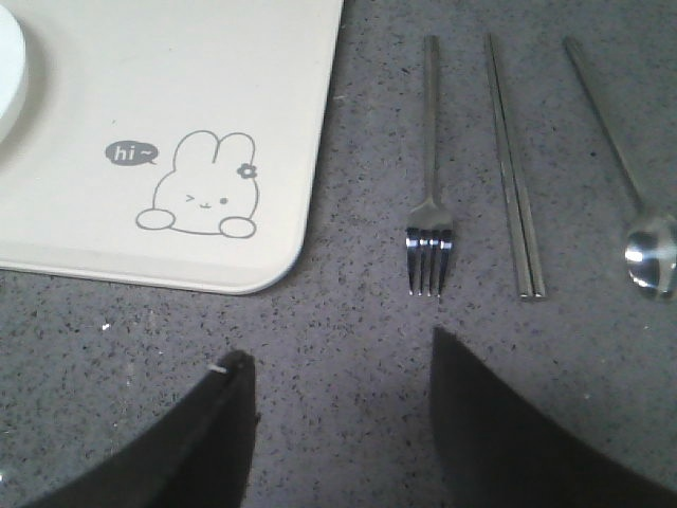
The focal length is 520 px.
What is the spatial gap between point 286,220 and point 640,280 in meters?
0.190

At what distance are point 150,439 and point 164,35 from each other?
13.37 inches

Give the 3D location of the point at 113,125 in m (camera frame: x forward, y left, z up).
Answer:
(0.325, 0.137, 0.072)

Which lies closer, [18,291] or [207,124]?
[18,291]

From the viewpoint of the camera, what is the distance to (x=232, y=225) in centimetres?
29.3

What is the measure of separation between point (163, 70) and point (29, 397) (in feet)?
0.692

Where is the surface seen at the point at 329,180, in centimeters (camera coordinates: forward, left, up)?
(30.6, 0.3, 3.6)

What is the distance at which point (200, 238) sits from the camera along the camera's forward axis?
29.0 centimetres

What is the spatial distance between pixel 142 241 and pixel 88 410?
9.0 cm

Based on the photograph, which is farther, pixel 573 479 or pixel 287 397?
pixel 287 397

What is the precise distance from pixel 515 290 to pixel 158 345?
18.6 cm

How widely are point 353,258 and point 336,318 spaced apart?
0.035m

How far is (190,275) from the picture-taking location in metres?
0.279

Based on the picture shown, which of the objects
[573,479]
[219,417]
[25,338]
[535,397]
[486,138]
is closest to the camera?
[573,479]

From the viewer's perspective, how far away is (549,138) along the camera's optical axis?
31.5 centimetres

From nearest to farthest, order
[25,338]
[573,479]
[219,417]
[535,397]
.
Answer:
1. [573,479]
2. [219,417]
3. [535,397]
4. [25,338]

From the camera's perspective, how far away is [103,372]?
0.261 m

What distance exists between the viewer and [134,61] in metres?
0.348

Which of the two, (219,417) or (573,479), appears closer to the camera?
(573,479)

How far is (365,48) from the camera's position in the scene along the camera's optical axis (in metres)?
0.351

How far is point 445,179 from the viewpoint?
0.998 feet

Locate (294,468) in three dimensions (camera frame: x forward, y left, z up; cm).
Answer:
(23.9, 1.9, -10.3)

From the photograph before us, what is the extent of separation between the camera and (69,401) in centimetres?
25.5
